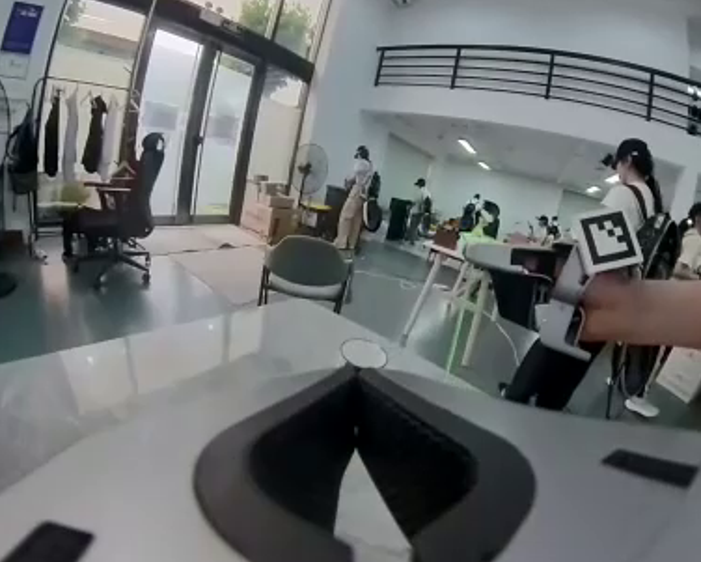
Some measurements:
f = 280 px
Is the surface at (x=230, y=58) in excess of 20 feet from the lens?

no

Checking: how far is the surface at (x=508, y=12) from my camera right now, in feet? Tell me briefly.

Approximately 9.9 feet.

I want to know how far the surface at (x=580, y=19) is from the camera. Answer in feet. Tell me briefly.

Maybe 8.0 feet.

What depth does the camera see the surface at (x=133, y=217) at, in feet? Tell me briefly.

It's 6.1 feet away.

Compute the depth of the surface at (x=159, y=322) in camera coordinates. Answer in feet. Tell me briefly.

About 5.3 feet.

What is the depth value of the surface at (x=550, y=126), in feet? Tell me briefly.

Maybe 10.6 feet.

